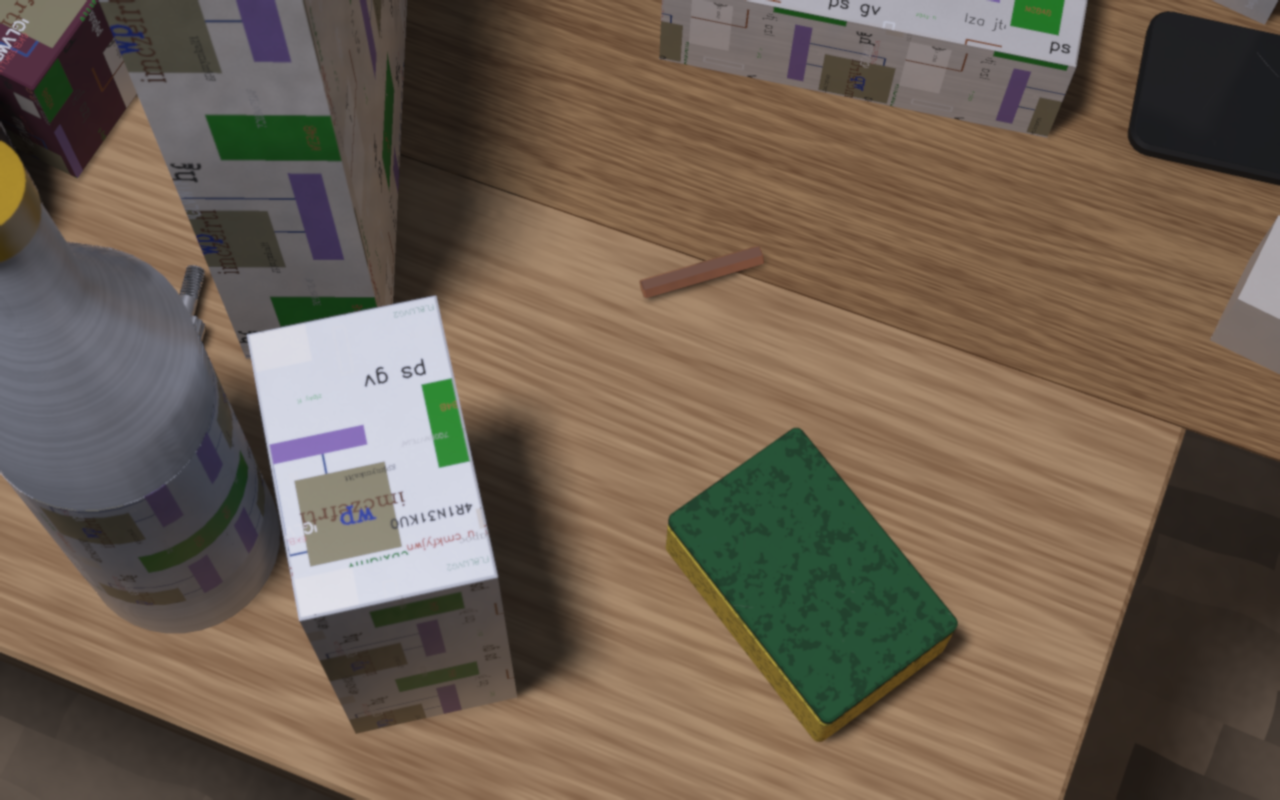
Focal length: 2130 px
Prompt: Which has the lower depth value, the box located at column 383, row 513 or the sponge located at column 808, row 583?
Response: box

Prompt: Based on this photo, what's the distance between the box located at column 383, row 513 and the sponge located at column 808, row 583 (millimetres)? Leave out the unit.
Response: 191

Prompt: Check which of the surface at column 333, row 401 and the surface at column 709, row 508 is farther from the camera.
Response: surface at column 709, row 508

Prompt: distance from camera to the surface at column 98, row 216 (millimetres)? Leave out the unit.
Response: 878

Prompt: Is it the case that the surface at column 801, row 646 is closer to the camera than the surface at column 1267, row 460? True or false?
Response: True.

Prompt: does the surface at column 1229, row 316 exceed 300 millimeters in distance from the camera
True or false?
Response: True.

